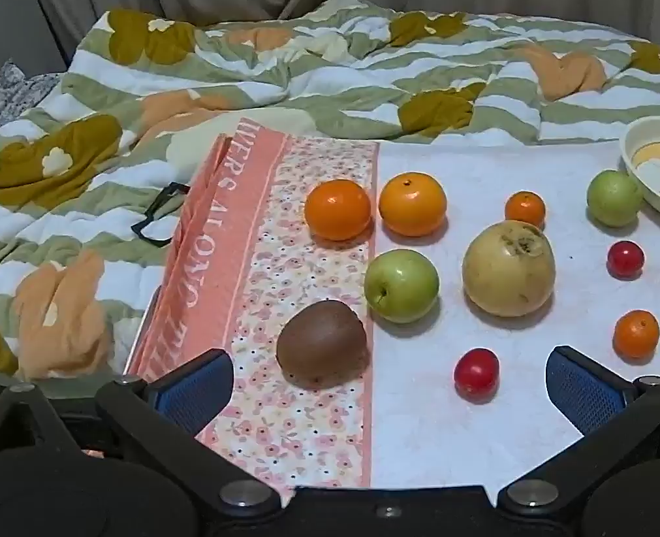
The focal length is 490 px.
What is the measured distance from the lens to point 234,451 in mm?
312

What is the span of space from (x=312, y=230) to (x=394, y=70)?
74.9cm

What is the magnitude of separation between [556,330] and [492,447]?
0.356 feet

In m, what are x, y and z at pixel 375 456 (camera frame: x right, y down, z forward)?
(0.027, 0.122, 0.299)

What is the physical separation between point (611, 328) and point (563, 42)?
1.073 m

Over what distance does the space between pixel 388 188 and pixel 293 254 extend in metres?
0.101

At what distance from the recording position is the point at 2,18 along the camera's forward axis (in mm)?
1128

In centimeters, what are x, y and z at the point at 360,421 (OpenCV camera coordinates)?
(1.9, 10.3, 31.8)

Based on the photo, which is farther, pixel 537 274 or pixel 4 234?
pixel 4 234

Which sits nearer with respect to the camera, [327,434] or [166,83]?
[327,434]

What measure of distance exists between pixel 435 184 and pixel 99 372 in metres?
0.579

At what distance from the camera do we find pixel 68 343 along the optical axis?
66.8cm

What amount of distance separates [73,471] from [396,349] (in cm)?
30.4

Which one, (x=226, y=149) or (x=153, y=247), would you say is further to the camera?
(x=153, y=247)

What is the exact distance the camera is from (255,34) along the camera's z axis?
1.132 metres

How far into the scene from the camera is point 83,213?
837 mm

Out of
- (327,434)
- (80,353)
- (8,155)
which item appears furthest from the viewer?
(8,155)

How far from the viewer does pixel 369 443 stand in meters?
0.306

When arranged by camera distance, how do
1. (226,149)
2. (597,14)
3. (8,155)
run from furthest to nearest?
(597,14), (8,155), (226,149)

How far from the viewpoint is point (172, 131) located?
0.910 metres

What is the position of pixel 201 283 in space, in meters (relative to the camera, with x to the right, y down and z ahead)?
(-0.114, 0.014, 0.422)

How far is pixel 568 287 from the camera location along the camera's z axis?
0.364 m

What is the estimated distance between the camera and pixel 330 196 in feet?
1.364
